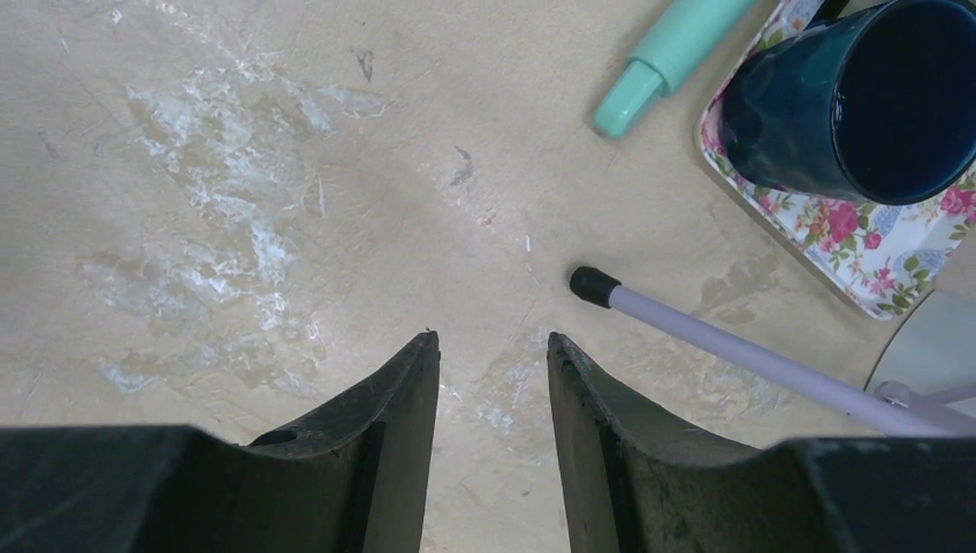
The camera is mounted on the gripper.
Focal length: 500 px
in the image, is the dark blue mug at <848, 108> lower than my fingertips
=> no
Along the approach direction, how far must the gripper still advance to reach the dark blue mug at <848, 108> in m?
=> 0.186 metres
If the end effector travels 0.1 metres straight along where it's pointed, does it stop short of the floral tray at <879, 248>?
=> yes
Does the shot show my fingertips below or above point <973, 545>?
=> above
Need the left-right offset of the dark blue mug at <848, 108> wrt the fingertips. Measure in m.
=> 0.205 metres to the right
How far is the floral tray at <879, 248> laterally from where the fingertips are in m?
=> 0.264 metres to the right
